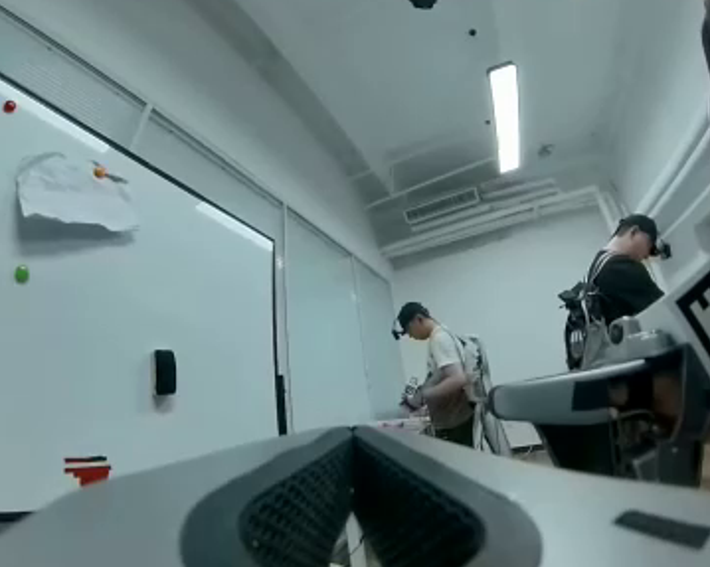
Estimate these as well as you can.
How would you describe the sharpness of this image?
The image is somewhat soft, with fine details appearing slightly blurred.
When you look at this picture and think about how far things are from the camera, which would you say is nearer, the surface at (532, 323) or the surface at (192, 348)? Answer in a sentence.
Checking the surface at (532, 323) against the surface at (192, 348), the one with less depth is the surface at (192, 348).
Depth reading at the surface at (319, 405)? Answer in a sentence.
Measured from the camera, the surface at (319, 405) is 6.3 ft away.
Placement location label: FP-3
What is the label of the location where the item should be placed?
The item should be placed at the location labelled FP-3.
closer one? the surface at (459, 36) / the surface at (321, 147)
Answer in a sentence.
The surface at (459, 36) and the surface at (321, 147) differ in depth, and the closer of them is the surface at (459, 36).
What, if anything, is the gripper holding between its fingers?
Nothing visible
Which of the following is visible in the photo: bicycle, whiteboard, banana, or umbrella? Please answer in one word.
Whiteboard
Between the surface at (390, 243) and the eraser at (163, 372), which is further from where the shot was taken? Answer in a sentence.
Out of the eraser at (163, 372) and the surface at (390, 243), the one further from the camera is the surface at (390, 243).
